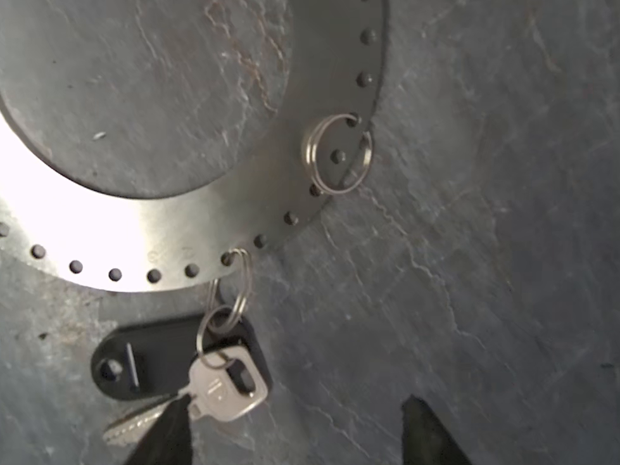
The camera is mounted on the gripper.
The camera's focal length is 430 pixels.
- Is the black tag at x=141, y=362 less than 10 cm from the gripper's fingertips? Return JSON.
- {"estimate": true}
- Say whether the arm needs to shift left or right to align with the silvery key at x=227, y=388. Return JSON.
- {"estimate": "left"}
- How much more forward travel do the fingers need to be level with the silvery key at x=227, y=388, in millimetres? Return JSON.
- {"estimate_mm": 32}
